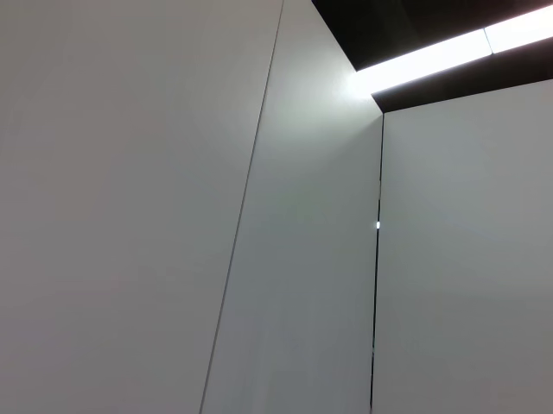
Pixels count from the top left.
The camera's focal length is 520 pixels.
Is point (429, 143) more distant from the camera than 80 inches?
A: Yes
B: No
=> B
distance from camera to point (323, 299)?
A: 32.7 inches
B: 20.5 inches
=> A
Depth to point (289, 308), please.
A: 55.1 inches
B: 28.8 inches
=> B
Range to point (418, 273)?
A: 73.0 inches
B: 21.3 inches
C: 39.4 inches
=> C
